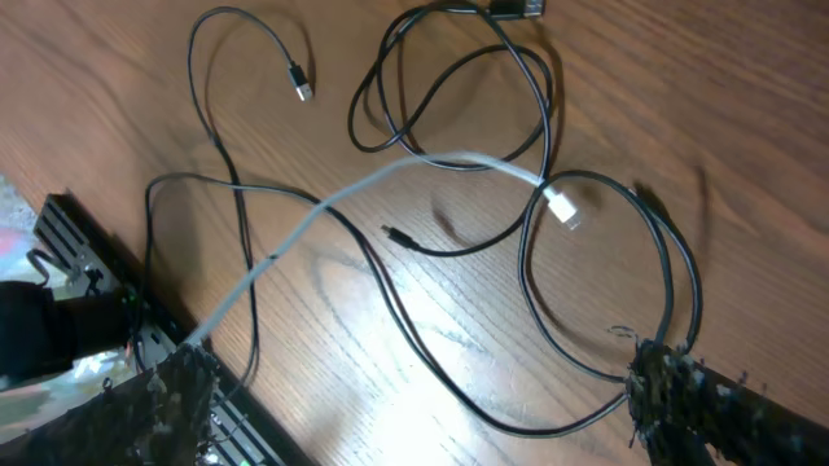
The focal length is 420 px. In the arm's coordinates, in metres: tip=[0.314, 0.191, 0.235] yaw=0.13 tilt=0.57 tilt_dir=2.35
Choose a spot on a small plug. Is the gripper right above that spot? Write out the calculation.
Small plug: at (294, 71)
Spot straight below the gripper: (527, 282)
Offset right in the image ≈ -0.201 m
Offset up in the image ≈ 0.183 m
Image right, in the arm's axes = (cos(yaw), sin(yaw)) = (cos(0.13), sin(0.13)) = (0.992, 0.130)
Image up, in the arm's axes = (-sin(yaw), cos(yaw)) = (-0.130, 0.992)
Move = offset right · image right + offset up · image up = -0.201 · (0.992, 0.130) + 0.183 · (-0.130, 0.992) = (-0.223, 0.155) m
Target = tip + move = (0.314, 0.191) + (-0.223, 0.155) = (0.091, 0.346) m
Length of the move = √((-0.223)² + 0.155²) = 0.272 m
Lined up (within 0.02 m)? 0.272 ≥ 0.02, so no
